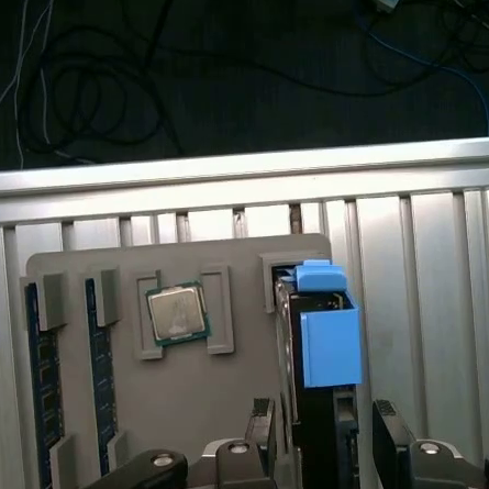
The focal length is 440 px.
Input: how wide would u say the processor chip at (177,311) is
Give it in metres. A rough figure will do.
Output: Something like 0.04 m.
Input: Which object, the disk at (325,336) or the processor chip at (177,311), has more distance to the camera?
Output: The processor chip is further.
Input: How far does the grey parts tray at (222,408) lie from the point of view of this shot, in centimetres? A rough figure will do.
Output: Around 30 cm.
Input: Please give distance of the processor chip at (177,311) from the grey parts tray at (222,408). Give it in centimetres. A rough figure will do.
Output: Roughly 8 cm in a straight line.
